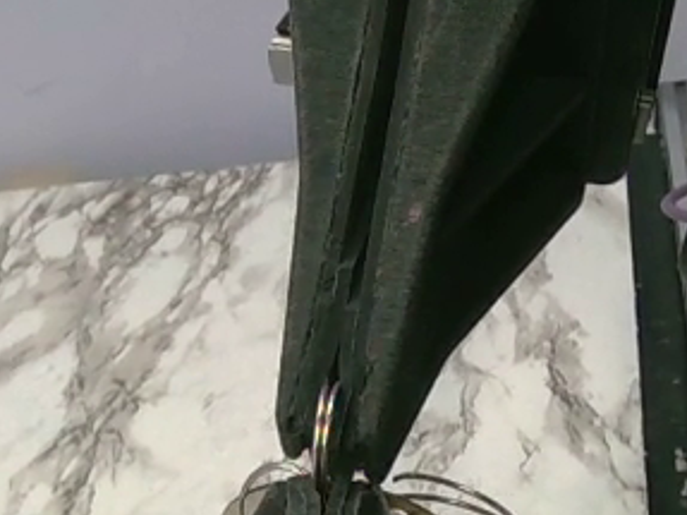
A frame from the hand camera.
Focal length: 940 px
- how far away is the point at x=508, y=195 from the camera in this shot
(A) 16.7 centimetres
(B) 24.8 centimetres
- A
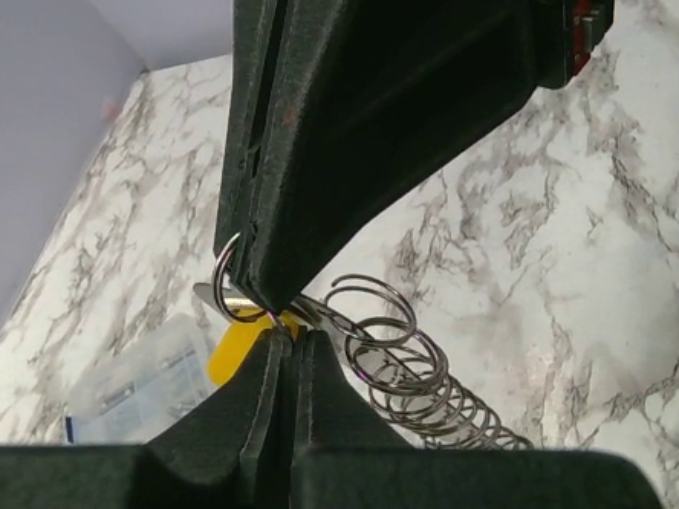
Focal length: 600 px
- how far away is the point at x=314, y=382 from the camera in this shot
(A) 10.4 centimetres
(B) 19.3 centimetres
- A
